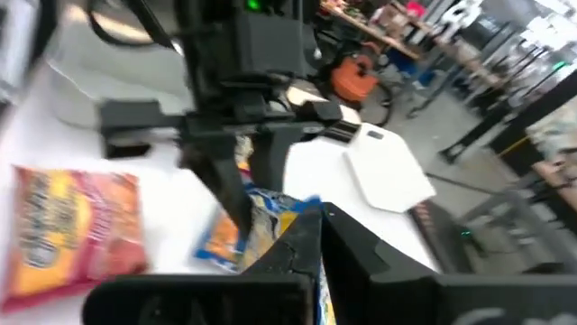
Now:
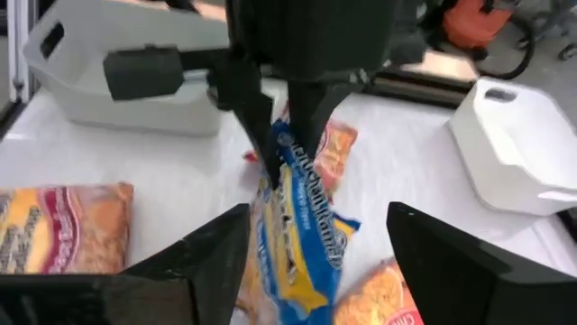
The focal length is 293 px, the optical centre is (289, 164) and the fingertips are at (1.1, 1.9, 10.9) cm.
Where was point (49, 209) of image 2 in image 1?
[81, 187]
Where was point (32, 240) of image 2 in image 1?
[76, 207]
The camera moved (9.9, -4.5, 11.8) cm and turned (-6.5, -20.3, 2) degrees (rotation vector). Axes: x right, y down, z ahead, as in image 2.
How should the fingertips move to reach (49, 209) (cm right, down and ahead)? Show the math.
In image 1: (81, 187)
Lens distortion: small
Corrected for the turn = (81, 187) rotated by (6.5, 20.3, -2) degrees = (211, 157)
Disparity in x = 211 - 49 = 162 px
Pixels from centre = 211 - 289 = -78 px
Depth = (focal length * move right - pixels from centre * move ahead) / disparity = (293 * 9.9 - (-78) * 11.8) / 162 = (2900.7 - (-920.4)) / 162 = 3821.1 / 162 = 23.6 cm
Right of the camera ≈ -19.7 cm
Down from the camera ≈ 3.7 cm
Offset = (right, down, depth) - fingertips = (-19.7, 3.7, 23.6) - (1.1, 1.9, 10.9) = (-20.8, 1.8, 12.7) cm
If I closed now, would that point be between the fingertips? no
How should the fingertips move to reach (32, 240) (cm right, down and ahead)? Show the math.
In image 1: (76, 207)
Lens distortion: small
Corrected for the turn = (76, 207) rotated by (6.5, 20.3, -2) degrees = (209, 174)
Disparity in x = 209 - 32 = 177 px
Pixels from centre = 209 - 289 = -80 px
Depth = (focal length * move right - pixels from centre * move ahead) / disparity = (293 * 9.9 - (-80) * 11.8) / 177 = (2900.7 - (-944)) / 177 = 3844.7 / 177 = 21.7 cm
Right of the camera ≈ -19.3 cm
Down from the camera ≈ 5.7 cm
Offset = (right, down, depth) - fingertips = (-19.3, 5.7, 21.7) - (1.1, 1.9, 10.9) = (-20.4, 3.8, 10.8) cm
If I closed now, would that point be between the fingertips? no
